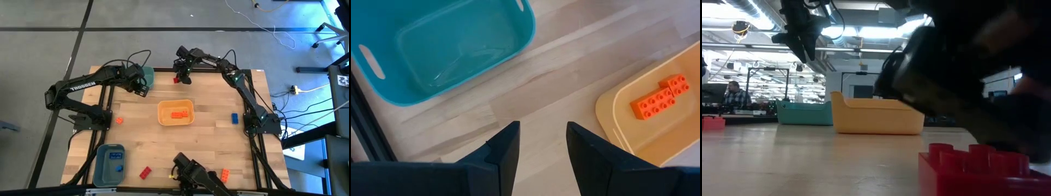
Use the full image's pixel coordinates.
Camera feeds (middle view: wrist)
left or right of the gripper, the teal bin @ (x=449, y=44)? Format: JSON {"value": "left"}
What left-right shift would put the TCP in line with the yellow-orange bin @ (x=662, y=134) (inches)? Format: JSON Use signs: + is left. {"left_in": -9.2}
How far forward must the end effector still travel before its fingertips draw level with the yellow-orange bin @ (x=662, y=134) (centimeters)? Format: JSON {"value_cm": 18.0}
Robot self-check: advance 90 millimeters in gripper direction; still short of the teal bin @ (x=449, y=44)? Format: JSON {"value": true}
